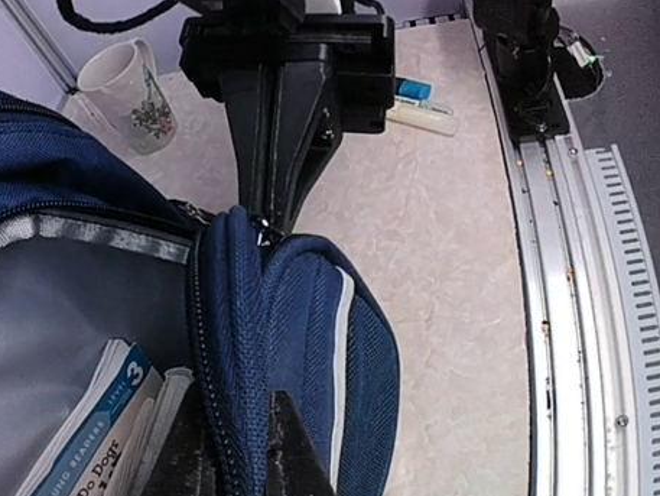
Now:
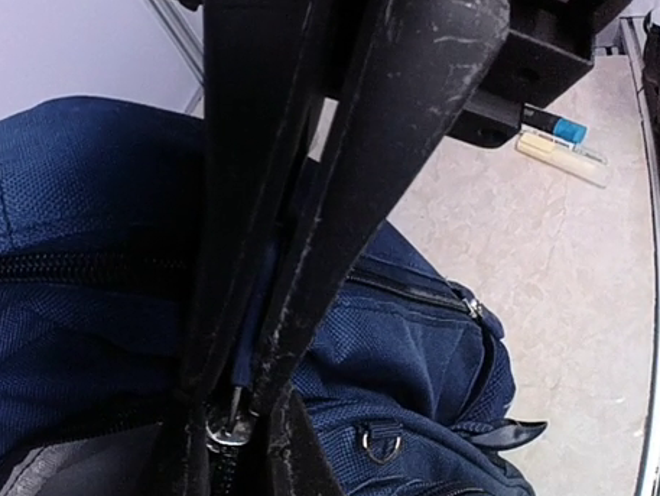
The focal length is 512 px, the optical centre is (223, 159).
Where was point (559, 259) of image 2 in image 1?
[416, 204]
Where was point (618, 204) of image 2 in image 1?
[468, 148]
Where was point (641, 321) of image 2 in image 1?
[504, 248]
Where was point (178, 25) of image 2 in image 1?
[40, 36]
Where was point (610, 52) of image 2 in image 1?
[452, 18]
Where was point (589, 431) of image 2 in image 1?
[471, 354]
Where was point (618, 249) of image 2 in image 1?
[472, 188]
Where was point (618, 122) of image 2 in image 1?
[462, 77]
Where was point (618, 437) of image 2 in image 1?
[501, 355]
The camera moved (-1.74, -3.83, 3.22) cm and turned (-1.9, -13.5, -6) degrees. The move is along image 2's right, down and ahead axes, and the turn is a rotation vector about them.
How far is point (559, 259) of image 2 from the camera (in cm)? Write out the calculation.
In image 1: (416, 204)
Lens distortion: too large to triangulate
Estimated depth ~ 40.7 cm
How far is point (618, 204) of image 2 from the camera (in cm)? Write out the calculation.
In image 1: (468, 148)
Lens distortion: too large to triangulate
Estimated depth ~ 40.2 cm
